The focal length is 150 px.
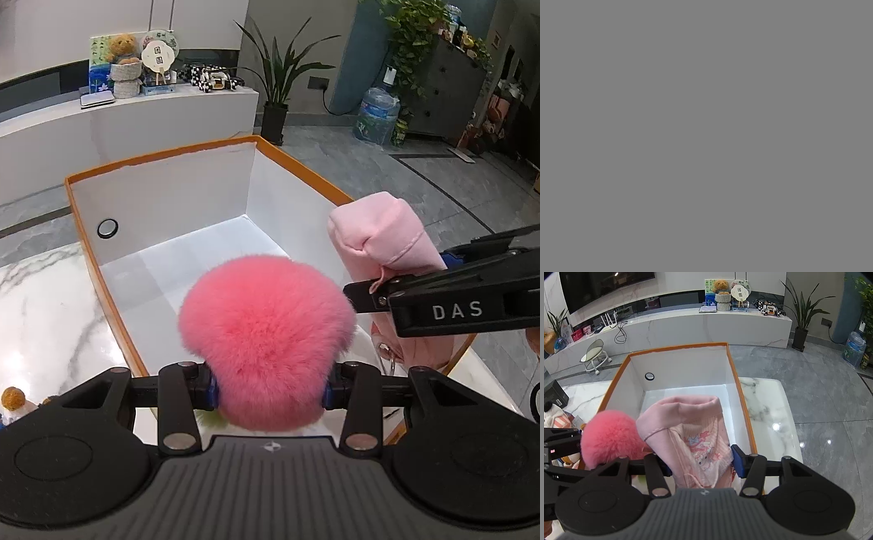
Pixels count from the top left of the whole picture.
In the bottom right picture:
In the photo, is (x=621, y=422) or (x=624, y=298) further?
(x=624, y=298)

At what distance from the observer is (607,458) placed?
0.113 m

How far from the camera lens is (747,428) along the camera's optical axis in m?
0.175

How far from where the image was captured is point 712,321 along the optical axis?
1.140 m

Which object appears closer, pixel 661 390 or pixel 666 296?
pixel 661 390

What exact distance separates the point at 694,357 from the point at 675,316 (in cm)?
108.2

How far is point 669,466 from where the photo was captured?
0.293 feet

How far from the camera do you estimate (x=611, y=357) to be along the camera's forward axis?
54.16 inches

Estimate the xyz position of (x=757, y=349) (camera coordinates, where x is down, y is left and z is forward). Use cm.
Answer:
(-54.1, -46.4, 124.4)

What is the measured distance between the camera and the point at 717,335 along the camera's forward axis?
124.6 centimetres

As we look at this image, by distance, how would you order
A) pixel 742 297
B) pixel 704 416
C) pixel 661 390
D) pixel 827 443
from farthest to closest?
pixel 742 297 → pixel 827 443 → pixel 661 390 → pixel 704 416

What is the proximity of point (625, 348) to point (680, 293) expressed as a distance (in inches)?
30.88

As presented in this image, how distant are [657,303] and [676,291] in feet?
0.783

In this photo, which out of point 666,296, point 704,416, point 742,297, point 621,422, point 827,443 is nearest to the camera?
point 704,416

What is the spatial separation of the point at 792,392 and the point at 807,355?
25.18 inches

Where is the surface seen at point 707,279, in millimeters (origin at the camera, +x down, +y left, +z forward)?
(-1165, -18, 1013)

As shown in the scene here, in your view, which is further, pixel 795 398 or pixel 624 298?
pixel 624 298

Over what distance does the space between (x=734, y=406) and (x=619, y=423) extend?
191 mm

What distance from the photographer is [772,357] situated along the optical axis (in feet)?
3.805

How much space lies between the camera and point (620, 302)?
3.770ft

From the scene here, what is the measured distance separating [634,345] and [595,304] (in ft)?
2.738

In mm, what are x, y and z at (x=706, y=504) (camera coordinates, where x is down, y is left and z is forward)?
(34, 0, 48)

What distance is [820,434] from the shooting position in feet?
2.281
